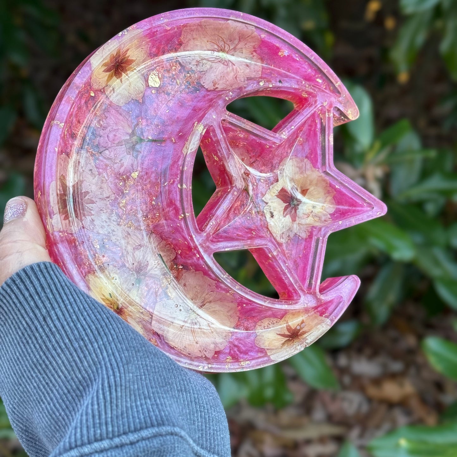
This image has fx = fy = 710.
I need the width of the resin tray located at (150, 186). 180 millimetres
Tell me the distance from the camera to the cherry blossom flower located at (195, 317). 357 millimetres
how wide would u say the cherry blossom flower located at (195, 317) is 42 millimetres
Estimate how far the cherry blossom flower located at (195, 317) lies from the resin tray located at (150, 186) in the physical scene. 69 millimetres
